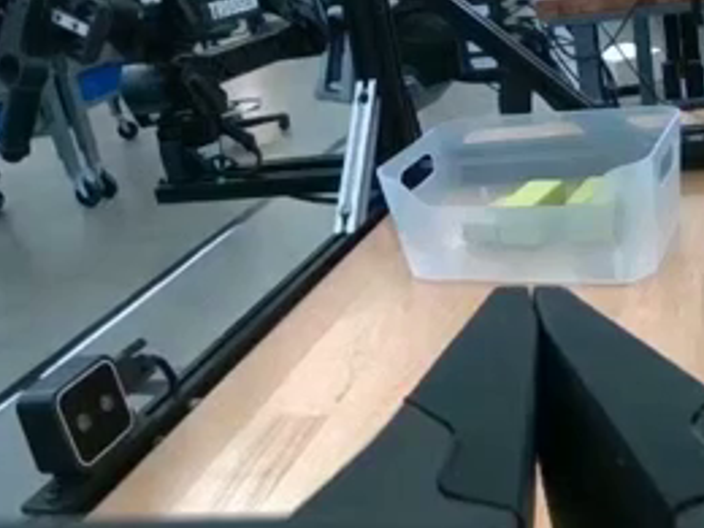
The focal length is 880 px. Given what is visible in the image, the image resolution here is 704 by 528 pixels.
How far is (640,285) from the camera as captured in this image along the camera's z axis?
537mm

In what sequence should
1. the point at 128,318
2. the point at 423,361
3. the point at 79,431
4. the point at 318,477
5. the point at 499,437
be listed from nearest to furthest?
the point at 499,437
the point at 318,477
the point at 79,431
the point at 423,361
the point at 128,318

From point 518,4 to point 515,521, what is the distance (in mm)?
2110

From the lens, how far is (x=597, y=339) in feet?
0.277

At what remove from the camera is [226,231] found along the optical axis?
3.402 metres

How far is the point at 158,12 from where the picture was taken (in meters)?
0.863

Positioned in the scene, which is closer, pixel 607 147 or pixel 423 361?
pixel 423 361

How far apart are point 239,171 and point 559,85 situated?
1.206 ft

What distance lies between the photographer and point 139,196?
13.784 ft

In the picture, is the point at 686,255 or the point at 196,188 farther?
the point at 196,188

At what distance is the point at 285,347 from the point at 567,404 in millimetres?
496

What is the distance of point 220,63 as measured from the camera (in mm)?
916

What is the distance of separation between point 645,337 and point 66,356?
250.9 centimetres

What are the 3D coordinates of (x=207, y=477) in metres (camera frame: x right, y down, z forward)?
(-0.070, 0.105, 0.458)

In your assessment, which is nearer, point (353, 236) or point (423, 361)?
point (423, 361)

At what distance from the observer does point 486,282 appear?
592mm

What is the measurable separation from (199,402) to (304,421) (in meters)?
0.080

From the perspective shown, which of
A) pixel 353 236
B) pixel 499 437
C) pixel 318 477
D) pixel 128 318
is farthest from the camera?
pixel 128 318

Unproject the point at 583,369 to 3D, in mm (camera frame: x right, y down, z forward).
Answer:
(21, 10, 80)

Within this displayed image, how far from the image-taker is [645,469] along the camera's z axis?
6.2 cm

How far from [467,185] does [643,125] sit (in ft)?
0.521

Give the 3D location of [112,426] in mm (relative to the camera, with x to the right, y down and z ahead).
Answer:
(-125, 85, 495)

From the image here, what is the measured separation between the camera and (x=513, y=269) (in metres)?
0.577
